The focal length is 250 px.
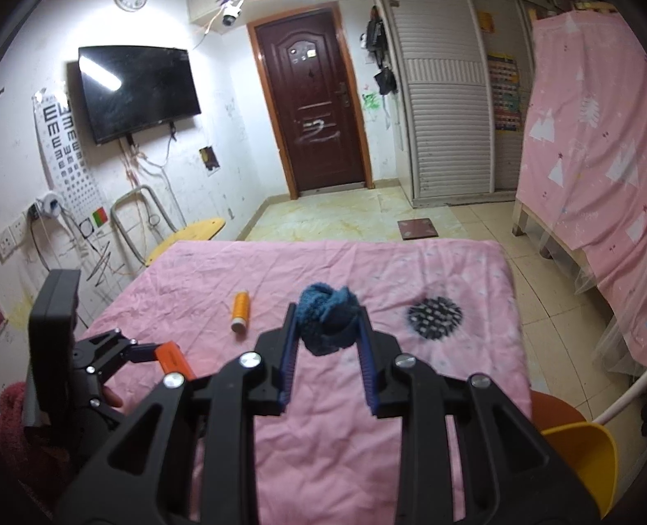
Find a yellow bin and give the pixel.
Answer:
(584, 459)

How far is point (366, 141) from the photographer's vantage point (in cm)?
225.2

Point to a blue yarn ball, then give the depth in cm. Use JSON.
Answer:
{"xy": [327, 319], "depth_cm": 10.6}

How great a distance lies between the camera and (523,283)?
107.3 cm

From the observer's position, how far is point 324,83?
6.587 feet

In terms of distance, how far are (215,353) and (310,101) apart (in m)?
2.539

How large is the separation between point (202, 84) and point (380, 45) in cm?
141.4

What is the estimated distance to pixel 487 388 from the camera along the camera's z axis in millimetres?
58

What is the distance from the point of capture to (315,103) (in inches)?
84.35

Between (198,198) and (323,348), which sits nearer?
(323,348)

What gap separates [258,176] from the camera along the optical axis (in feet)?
8.440

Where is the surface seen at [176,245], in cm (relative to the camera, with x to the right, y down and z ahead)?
(-31.0, -3.5, 46.9)

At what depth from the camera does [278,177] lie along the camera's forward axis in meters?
2.597

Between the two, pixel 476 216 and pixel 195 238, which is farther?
pixel 476 216

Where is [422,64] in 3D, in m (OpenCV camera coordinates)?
(0.710, -1.420, 1.295)

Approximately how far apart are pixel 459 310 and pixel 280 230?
2.053m

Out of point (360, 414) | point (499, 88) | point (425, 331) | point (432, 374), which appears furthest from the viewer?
point (499, 88)

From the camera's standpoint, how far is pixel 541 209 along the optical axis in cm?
102.9

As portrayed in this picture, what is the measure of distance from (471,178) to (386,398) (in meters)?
2.221
